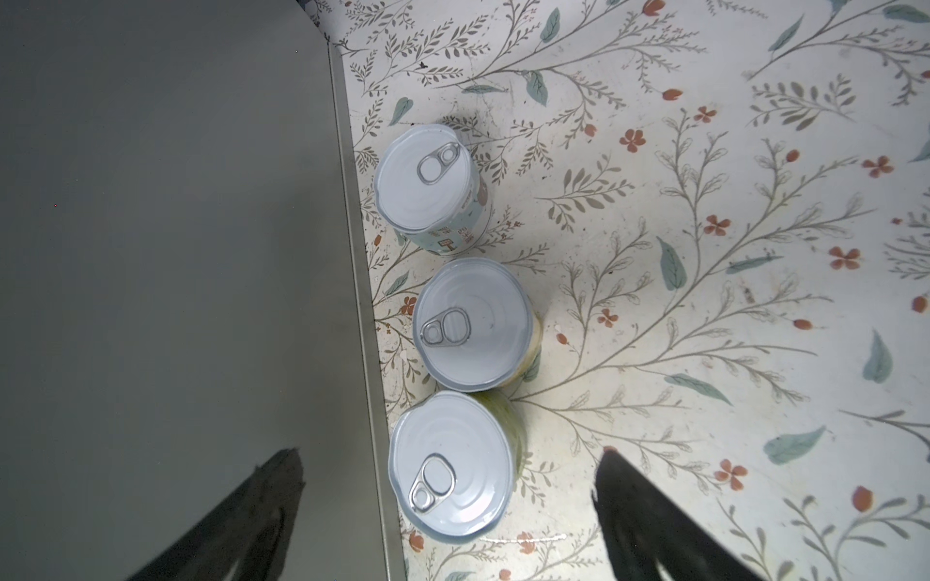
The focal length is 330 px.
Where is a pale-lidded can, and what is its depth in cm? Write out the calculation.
Pixel: (431, 190)
Endpoints: (390, 223), (474, 163)
Apparent size = √((474 − 390)² + (223 − 163)²) = 103 px
Real size ≈ 7.0 cm
Depth = focal length × real size / apparent size = 330 × 7.0 / 103 = 22.4 cm
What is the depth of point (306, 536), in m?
0.183
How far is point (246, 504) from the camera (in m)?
0.072
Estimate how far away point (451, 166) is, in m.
0.221
